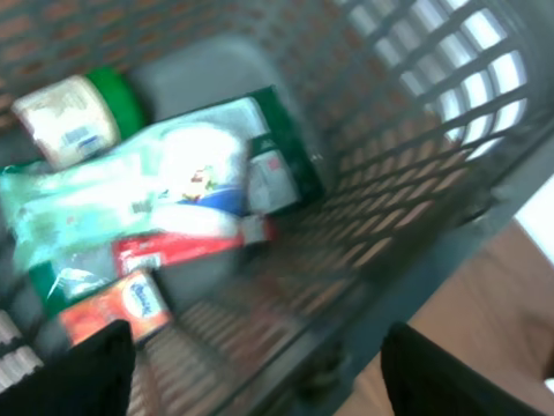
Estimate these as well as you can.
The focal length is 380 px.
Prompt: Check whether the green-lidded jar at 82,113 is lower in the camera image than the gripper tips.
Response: no

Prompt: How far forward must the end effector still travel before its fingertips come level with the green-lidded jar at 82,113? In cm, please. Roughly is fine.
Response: about 24 centimetres

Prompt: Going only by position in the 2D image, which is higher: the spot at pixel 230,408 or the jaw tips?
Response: the jaw tips

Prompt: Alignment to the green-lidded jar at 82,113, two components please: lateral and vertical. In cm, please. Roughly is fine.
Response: 14 centimetres left, 1 centimetre up

